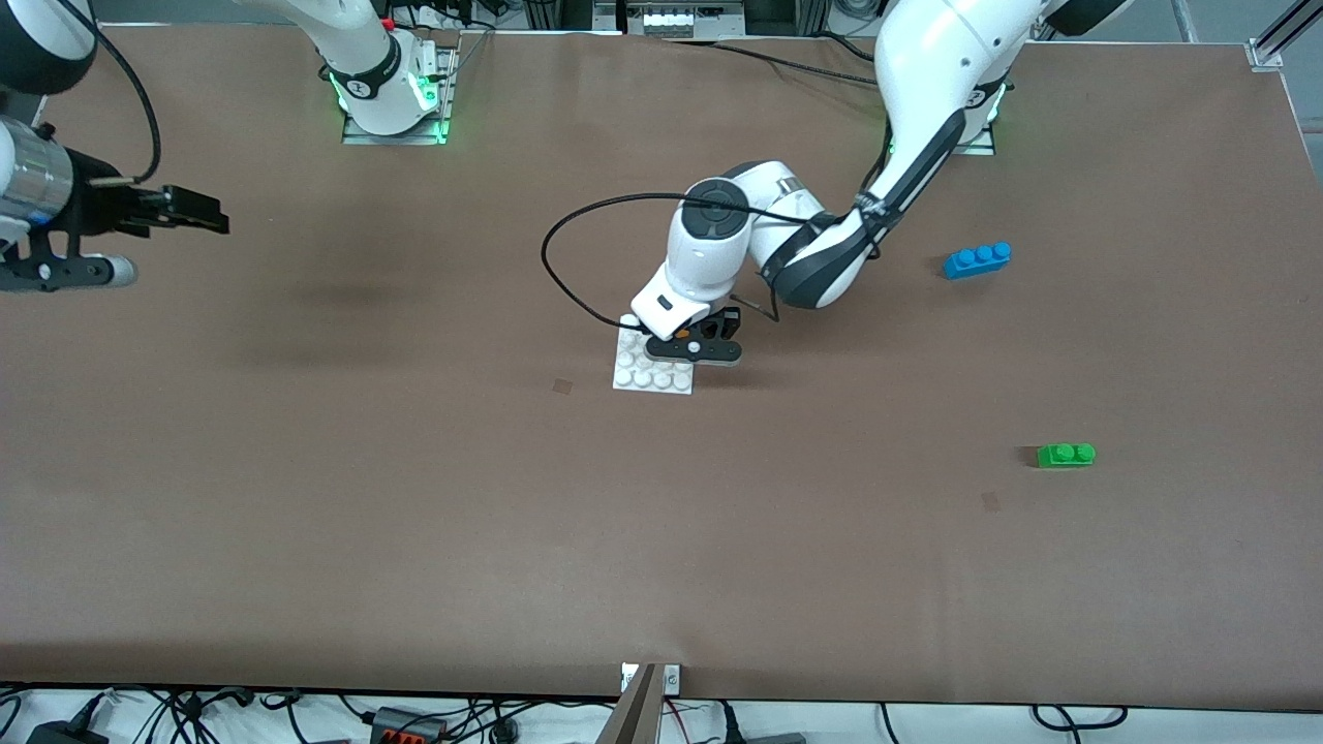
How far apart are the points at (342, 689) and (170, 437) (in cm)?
50.0
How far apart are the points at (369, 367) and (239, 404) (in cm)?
21.3
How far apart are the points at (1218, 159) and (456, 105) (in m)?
1.436
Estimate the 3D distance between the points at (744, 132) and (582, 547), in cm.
80.0
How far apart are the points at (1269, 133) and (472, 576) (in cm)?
164.7
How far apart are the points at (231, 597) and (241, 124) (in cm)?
86.5
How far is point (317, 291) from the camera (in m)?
1.167
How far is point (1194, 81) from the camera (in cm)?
131.3
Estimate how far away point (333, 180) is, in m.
1.241
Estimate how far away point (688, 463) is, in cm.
107.0
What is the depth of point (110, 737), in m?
0.955
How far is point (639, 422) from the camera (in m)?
1.093
